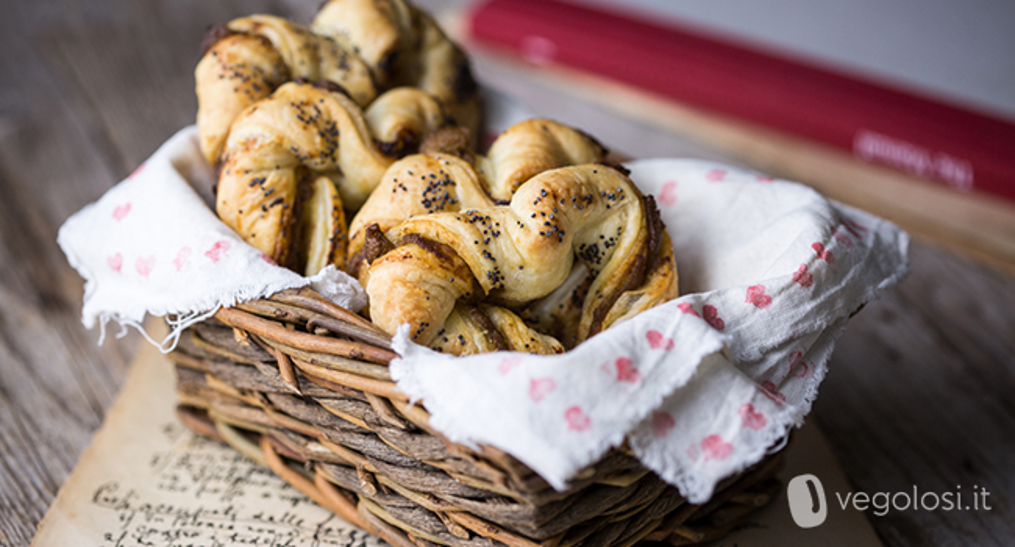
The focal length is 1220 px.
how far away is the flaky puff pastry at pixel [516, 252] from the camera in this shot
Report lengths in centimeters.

~38.3 centimeters

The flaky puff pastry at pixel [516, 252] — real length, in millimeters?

~92 millimeters

